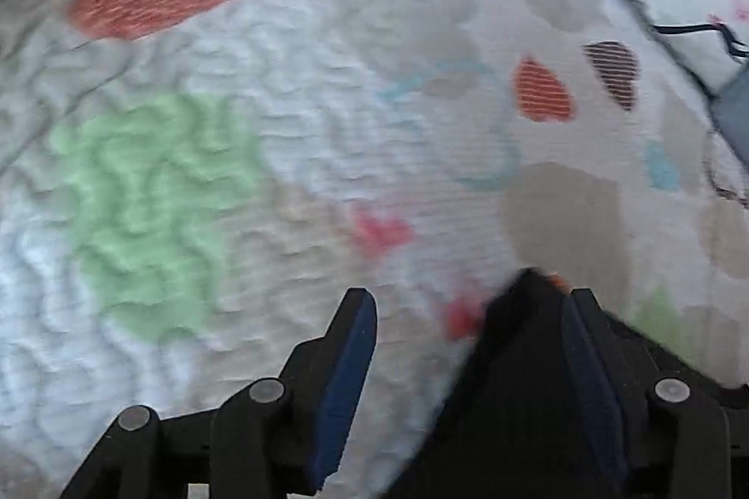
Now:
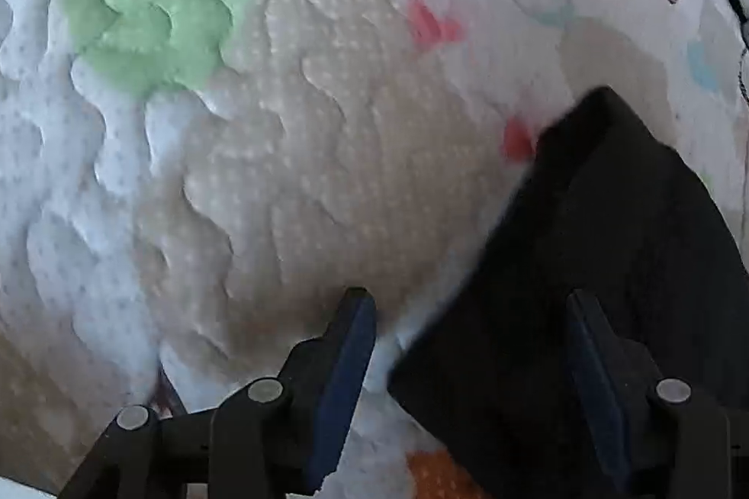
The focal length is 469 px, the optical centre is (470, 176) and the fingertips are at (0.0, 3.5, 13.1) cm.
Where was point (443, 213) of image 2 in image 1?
[397, 397]
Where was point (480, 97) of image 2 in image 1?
[424, 290]
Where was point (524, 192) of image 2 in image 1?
[465, 367]
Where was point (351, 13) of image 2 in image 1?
[309, 243]
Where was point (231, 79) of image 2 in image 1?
[223, 321]
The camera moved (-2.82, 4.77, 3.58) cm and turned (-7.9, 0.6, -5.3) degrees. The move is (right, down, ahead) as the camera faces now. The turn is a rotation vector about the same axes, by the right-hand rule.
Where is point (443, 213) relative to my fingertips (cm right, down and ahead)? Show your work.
Match in image 1: (397, 397)
Lens distortion: too large to triangulate
Depth ≈ 14.3 cm
Right of the camera = (x − centre x) × depth ÷ focal length = (443 − 470) × 14.3 ÷ 469 = -0.8 cm
Down from the camera = (y − centre y) × depth ÷ focal length = (213 − 176) × 14.3 ÷ 469 = 1.1 cm
Offset = (right, down, depth) − fingertips = (-0.8, 1.1, 14.3) − (0.0, 3.5, 13.1) = (-0.8, -2.4, 1.2) cm
Between the fingers? no
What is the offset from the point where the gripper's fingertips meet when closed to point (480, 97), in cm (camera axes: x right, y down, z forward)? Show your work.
Match in image 1: (424, 290)
Lens distortion: small
With the camera's turn undone = (424, 290) rotated by (7.9, -0.6, 5.3) degrees = (413, 219)
Shift in y = 219 − 97 = 122 px
Pixels from centre = 219 − 176 = 43 px
Depth = (focal length × move down − pixels from centre × move ahead) ÷ shift = (469 × 4.77 − 43 × 3.58) ÷ 122 = (2237.13 − 153.94) ÷ 122 = 2083.19 ÷ 122 = 17.1 cm
Right of the camera = (x − centre x) × depth ÷ focal length = (480 − 470) × 17.1 ÷ 469 = 0.4 cm
Down from the camera = (y − centre y) × depth ÷ focal length = (97 − 176) × 17.1 ÷ 469 = -2.9 cm
Offset = (right, down, depth) − fingertips = (0.4, -2.9, 17.1) − (0.0, 3.5, 13.1) = (0.4, -6.4, 4.0) cm
Between the fingers? no
